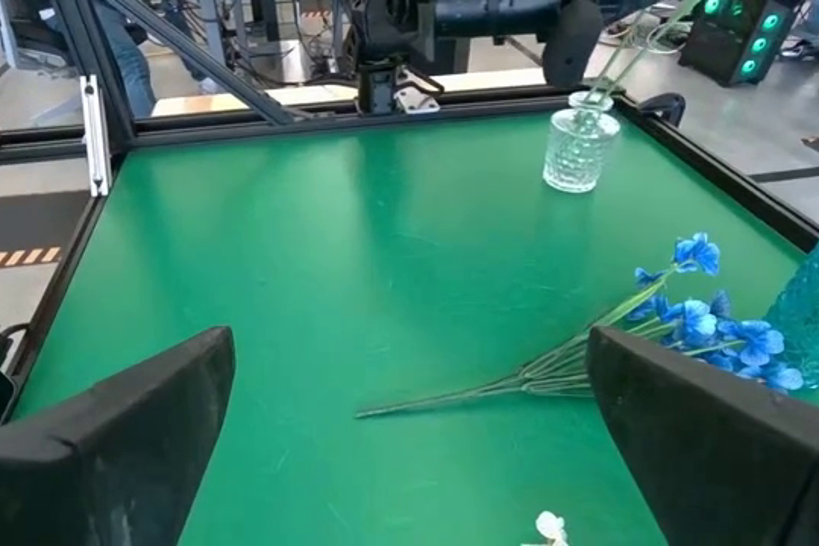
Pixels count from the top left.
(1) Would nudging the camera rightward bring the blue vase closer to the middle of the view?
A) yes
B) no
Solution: A
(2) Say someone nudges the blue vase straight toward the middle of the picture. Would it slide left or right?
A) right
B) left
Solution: B
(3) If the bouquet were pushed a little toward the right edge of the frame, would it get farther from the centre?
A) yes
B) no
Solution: A
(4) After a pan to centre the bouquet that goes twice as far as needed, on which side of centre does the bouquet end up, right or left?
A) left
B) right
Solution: A
